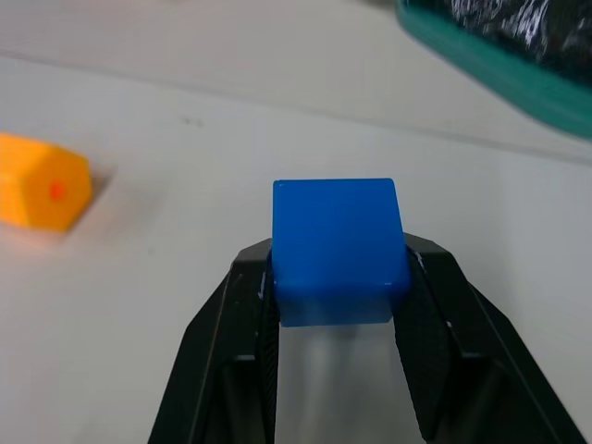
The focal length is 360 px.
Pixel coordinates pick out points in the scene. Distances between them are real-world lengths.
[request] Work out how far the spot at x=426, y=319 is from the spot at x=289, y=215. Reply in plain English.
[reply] Roughly 37 millimetres in a straight line.
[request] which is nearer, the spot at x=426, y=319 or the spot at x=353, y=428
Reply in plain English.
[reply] It's the spot at x=426, y=319.
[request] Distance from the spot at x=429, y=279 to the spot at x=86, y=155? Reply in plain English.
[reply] The distance is about 149 millimetres.
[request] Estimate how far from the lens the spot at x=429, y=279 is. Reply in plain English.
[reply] Its depth is about 69 millimetres.
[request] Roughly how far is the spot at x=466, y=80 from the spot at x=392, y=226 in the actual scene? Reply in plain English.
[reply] About 159 millimetres apart.
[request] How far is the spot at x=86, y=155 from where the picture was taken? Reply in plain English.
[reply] Around 155 millimetres.
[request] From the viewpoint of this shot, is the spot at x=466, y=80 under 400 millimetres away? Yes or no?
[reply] Yes
